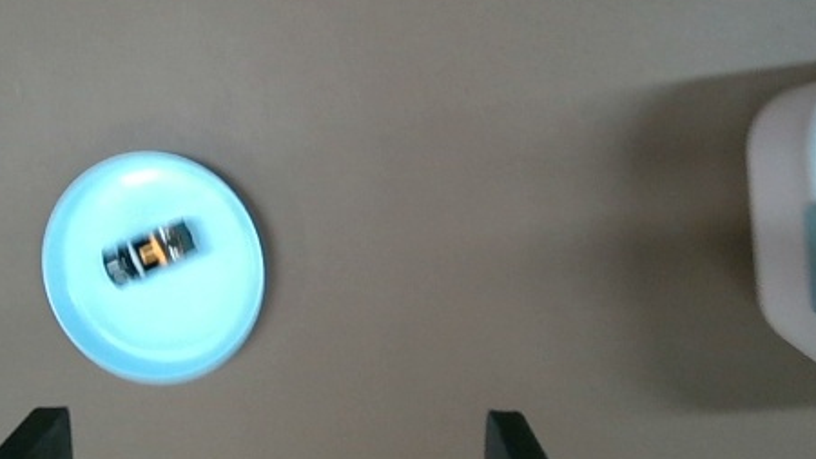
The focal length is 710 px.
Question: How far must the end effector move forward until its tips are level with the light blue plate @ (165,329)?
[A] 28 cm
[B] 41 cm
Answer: B

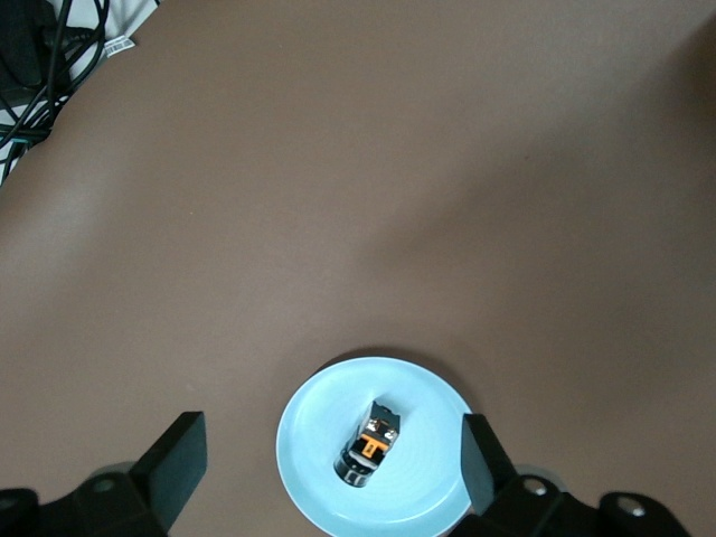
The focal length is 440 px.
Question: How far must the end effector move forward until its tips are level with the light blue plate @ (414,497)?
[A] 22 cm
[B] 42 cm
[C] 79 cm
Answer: A

